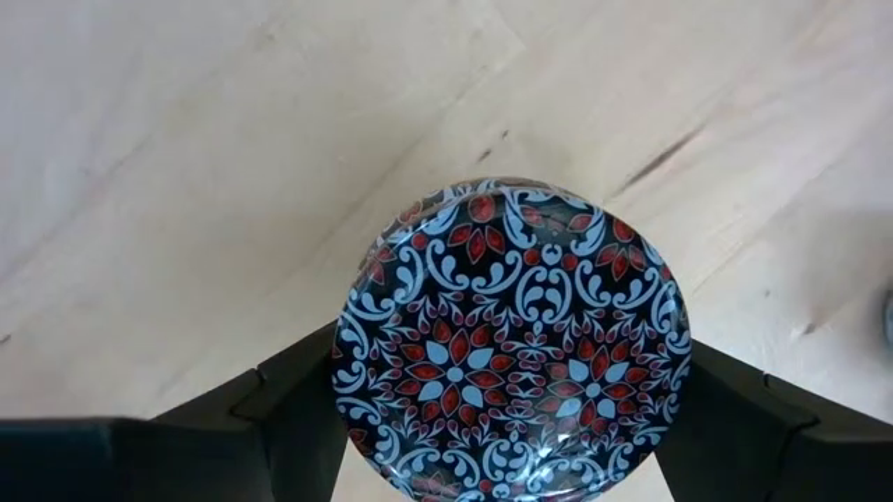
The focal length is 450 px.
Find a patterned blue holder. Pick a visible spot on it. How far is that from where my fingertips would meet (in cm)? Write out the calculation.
Where the fingertips would meet: at (492, 335), depth ≈ 11.0 cm
Patterned blue holder: at (512, 349), depth ≈ 7.6 cm
Ahead = object depth − fingertip depth = 7.6 − 11.0 = -3.4 cm
Right of the fingertips ≈ 0.0 cm
Down from the fingertips ≈ -0.3 cm
Straight-line distance = √(ahead² + right² + down²) = √((-3.4)² + 0.0² + (-0.3)²) = 3.4 cm
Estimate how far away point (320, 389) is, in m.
0.075
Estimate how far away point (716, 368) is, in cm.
7.5
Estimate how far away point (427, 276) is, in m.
0.074
